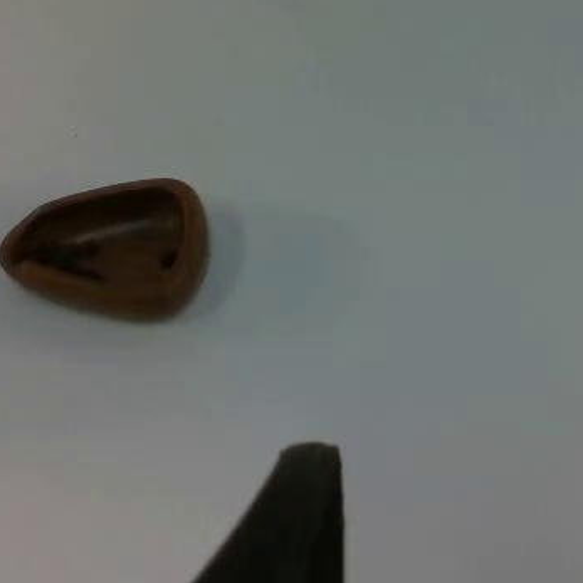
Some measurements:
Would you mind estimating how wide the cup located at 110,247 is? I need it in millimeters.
Just about 90mm.
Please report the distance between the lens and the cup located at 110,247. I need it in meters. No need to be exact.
Roughly 0.49m from the viewpoint.
